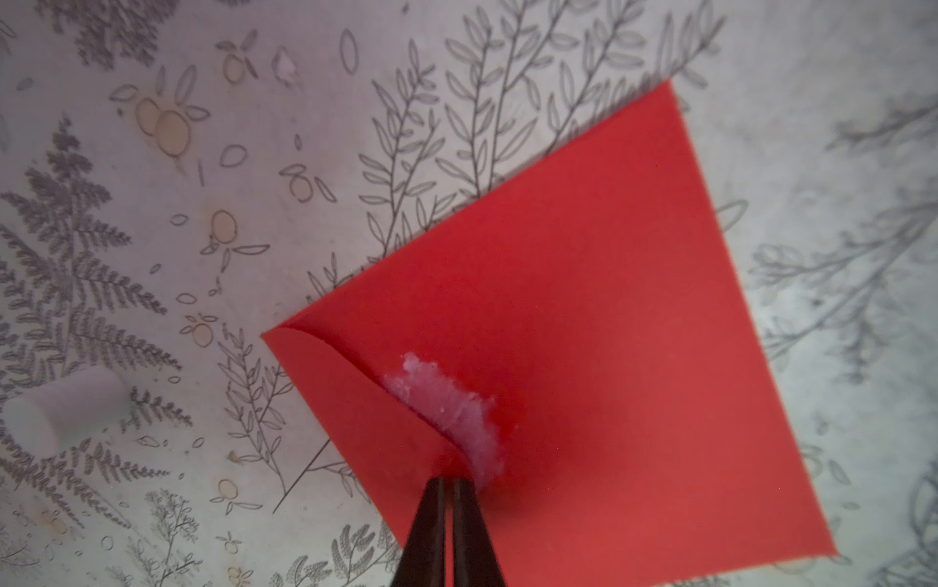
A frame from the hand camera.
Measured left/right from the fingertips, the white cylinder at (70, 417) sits 0.11 metres left.
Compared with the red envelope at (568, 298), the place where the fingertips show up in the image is lower.
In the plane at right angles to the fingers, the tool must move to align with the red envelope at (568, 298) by 0.02 metres right and 0.06 metres up.
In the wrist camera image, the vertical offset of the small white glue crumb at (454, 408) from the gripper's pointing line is 0.03 metres up.
